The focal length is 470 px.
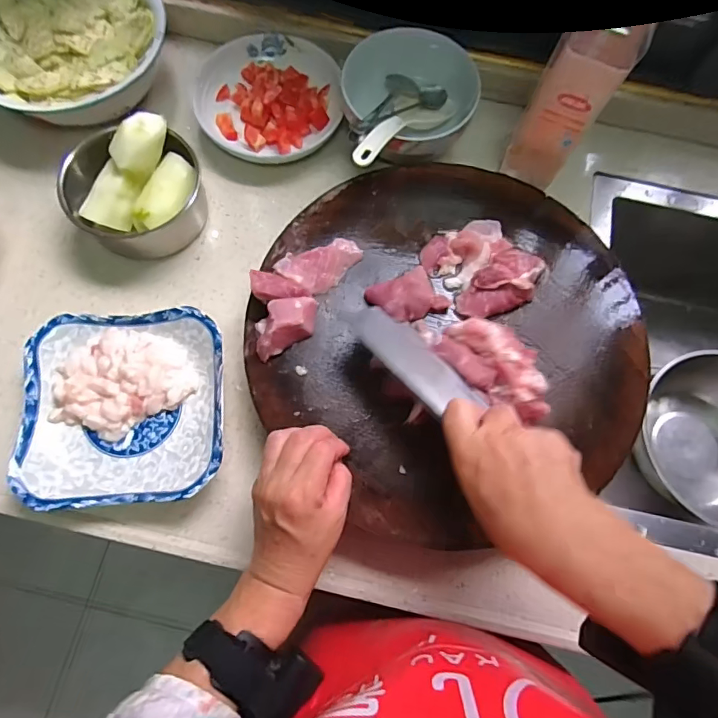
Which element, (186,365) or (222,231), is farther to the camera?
(222,231)

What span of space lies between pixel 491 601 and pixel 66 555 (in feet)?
5.478

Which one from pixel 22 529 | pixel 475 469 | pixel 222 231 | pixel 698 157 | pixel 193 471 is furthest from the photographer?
pixel 22 529

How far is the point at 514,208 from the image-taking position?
1.643 feet

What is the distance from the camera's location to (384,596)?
16.28 inches

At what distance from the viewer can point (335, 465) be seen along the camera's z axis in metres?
0.377

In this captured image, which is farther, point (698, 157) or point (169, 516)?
point (698, 157)

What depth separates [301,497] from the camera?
0.331 meters

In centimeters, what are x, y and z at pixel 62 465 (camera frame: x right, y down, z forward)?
(-26.8, 9.6, 42.3)

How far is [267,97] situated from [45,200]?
278 mm

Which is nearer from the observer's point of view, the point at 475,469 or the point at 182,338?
the point at 475,469

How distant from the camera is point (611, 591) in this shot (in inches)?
9.66

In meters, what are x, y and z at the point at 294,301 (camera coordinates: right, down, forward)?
(-0.058, -0.052, 0.421)

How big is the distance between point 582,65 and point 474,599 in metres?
0.478

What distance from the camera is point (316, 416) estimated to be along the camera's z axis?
40.9cm

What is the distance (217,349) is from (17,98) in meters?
0.374

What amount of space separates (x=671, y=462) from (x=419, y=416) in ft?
1.563

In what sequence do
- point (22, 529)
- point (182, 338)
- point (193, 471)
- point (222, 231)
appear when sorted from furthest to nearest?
point (22, 529) → point (222, 231) → point (182, 338) → point (193, 471)

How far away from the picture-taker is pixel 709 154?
0.594m

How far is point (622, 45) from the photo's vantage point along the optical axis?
401 mm

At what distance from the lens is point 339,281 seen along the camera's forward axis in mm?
456

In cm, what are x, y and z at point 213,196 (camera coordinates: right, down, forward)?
(-16.7, -18.5, 53.4)

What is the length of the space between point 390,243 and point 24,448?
0.390 m
